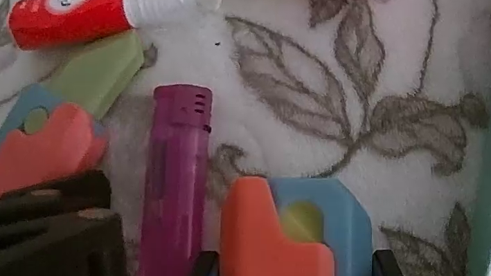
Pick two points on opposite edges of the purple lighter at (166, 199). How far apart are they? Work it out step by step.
Physical size: about 1.9 cm
Edges: (144, 198), (204, 203)
Apparent size = sqrt((204 - 144)^2 + (203 - 198)^2) = 60 px
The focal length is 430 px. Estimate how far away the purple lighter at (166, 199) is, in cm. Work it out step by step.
Depth = focal length * physical size / apparent size = 430 * 1.9 / 60 = 13.6 cm
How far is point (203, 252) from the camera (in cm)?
11.1
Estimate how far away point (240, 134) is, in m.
0.137
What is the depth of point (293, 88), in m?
0.140
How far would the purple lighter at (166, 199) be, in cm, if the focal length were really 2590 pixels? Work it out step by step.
Depth = focal length * physical size / apparent size = 2590 * 1.9 / 60 = 82.0 cm
